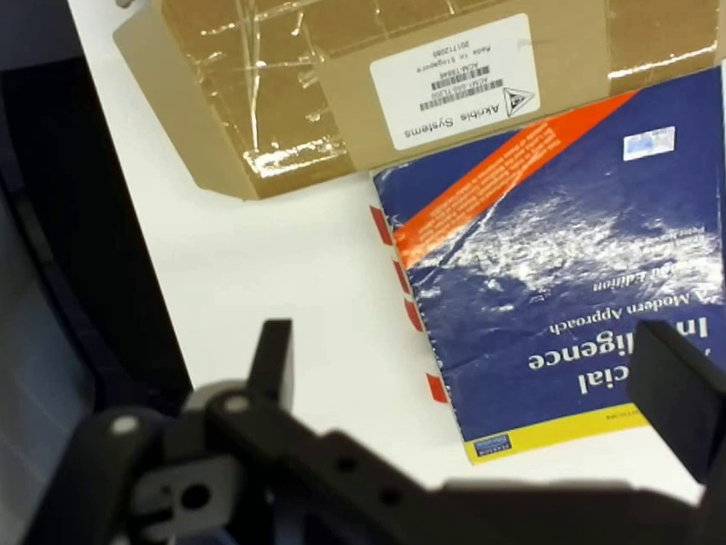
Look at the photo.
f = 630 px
What's the depth of the blue book at (560, 263) in this frame in m? A rough figure will do.
=> roughly 0.36 m
dist the blue book at (560, 263) to the white label at (455, 82) in m? A rough figure will do.
=> roughly 0.12 m
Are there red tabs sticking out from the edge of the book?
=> Yes, several red tabs stick out along one edge of the book.
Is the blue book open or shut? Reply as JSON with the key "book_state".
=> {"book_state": "shut"}
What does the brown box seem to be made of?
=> Cardboard
closer to camera: point (457, 456) or point (304, 108)?
=> point (304, 108)
How distant is point (457, 456) from point (304, 108) in m? A rough figure will do.
=> roughly 0.33 m
